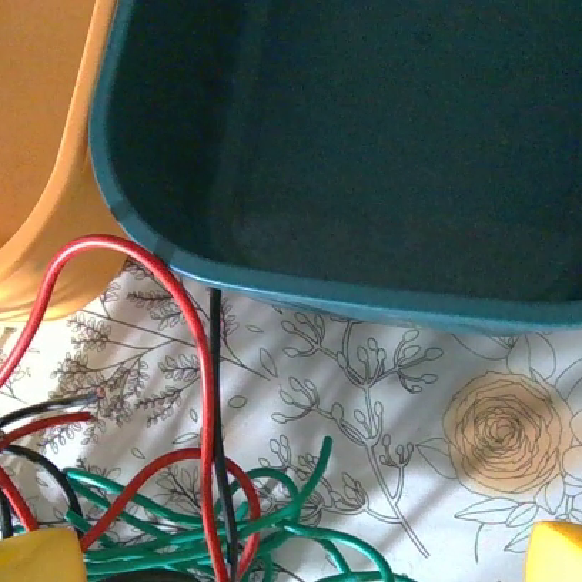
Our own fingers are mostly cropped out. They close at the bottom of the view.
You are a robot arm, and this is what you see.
where's the teal bin near (407, 143) from the tool tip, lateral vertical and depth -> right by 3.9 cm, up by 5.2 cm, forward by 14.1 cm
